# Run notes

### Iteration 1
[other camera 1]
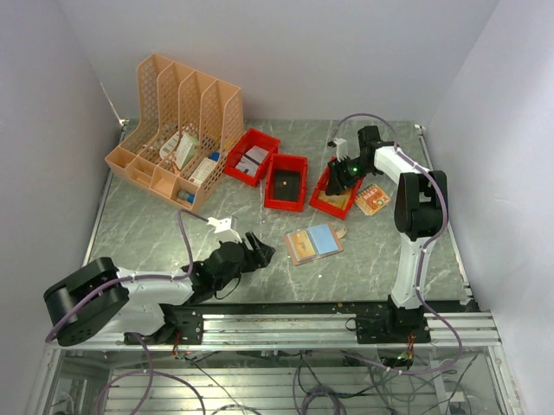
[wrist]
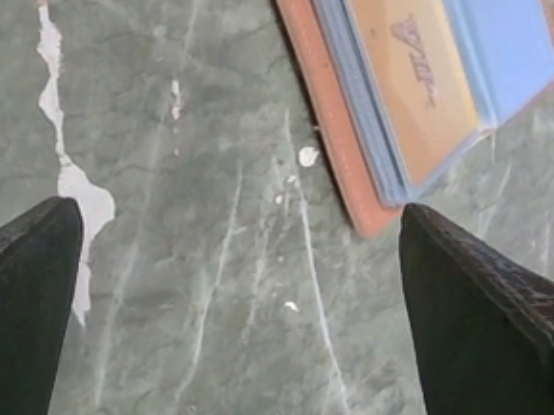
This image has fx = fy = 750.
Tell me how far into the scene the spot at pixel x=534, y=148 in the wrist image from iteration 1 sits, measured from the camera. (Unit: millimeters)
333 millimeters.

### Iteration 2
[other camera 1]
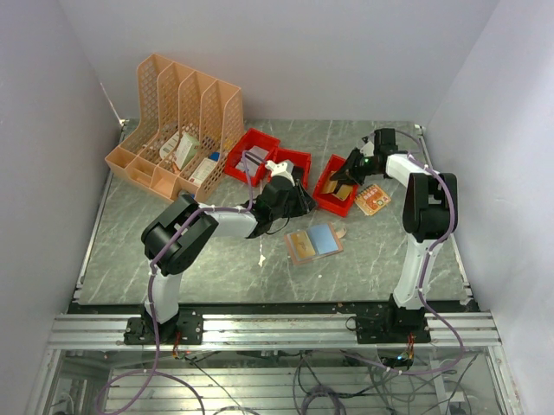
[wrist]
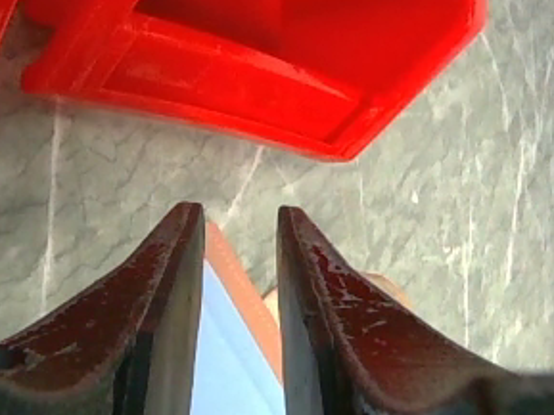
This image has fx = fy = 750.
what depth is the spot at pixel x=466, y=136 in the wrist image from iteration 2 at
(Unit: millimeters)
376 millimeters.
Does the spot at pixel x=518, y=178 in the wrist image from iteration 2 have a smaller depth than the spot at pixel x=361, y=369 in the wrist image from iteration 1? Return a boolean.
False
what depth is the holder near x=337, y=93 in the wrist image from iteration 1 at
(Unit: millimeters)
235 millimeters.
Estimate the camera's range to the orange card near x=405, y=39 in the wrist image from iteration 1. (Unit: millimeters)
247 millimeters.
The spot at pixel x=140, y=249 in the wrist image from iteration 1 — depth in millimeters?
197 millimeters.
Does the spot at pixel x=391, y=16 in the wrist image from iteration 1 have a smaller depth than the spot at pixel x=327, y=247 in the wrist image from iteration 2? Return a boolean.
False
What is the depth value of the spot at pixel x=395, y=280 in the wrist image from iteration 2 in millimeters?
329 millimeters.
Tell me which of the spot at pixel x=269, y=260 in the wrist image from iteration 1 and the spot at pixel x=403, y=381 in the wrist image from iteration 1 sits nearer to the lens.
The spot at pixel x=269, y=260 in the wrist image from iteration 1.
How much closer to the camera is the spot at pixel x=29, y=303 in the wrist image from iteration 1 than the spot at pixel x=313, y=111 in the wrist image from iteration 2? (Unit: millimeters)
113 millimeters.
